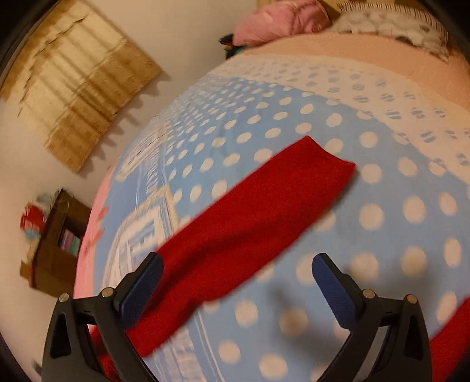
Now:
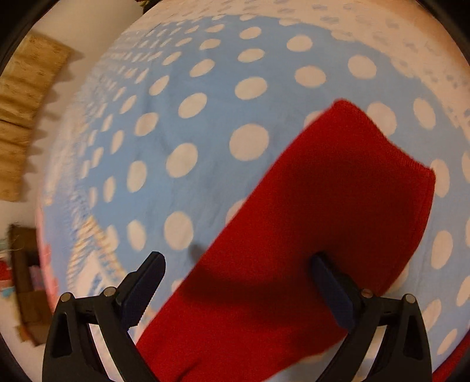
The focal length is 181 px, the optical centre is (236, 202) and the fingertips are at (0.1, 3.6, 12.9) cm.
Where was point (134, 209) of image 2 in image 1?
[199, 180]
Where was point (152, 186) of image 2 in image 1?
[213, 169]
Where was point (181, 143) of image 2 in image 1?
[233, 153]
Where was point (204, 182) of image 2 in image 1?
[238, 169]
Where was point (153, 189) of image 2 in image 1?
[213, 171]
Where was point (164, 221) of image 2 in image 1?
[213, 185]
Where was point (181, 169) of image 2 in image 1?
[230, 163]
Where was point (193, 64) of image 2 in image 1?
[250, 116]
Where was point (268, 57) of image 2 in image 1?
[287, 117]
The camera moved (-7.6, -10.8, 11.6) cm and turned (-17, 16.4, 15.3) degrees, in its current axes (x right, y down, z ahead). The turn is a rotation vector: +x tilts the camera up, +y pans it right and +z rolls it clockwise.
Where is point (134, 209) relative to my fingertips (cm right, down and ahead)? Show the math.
Same point in image 1: (199, 180)
Lens distortion: noticeable, but triangulation still works here
Without the rotation = (199, 180) rotated by (17, -16.4, -15.3) degrees = (121, 137)
Shift in y = 137 - 209 = -72 px
Pixels from centre = 137 - 202 = -65 px
Depth = (focal length * move down - pixels from centre * move ahead) / shift = (181 * (-10.8) - (-65) * 11.6) / (-72) = (-1954.8 - (-754)) / (-72) = -1200.8 / (-72) = 16.7 cm
Right of the camera ≈ -10.7 cm
Down from the camera ≈ 0.7 cm
From the fingertips = (right, down, depth) - fingertips = (-10.7, 0.7, 16.7) - (0.1, 3.6, 12.9) = (-10.8, -2.9, 3.8) cm
Between the fingers? no
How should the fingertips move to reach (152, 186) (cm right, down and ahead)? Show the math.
Same point in image 1: (213, 169)
Lens distortion: small
Without the rotation = (213, 169) rotated by (17, -16.4, -15.3) degrees = (133, 119)
Shift in y = 119 - 186 = -67 px
Pixels from centre = 119 - 202 = -83 px
Depth = (focal length * move down - pixels from centre * move ahead) / shift = (181 * (-10.8) - (-83) * 11.6) / (-67) = (-1954.8 - (-962.8)) / (-67) = -992 / (-67) = 14.8 cm
Right of the camera ≈ -7.6 cm
Down from the camera ≈ -1.4 cm
From the fingertips = (right, down, depth) - fingertips = (-7.6, -1.4, 14.8) - (0.1, 3.6, 12.9) = (-7.7, -5.0, 1.9) cm
Between the fingers? no
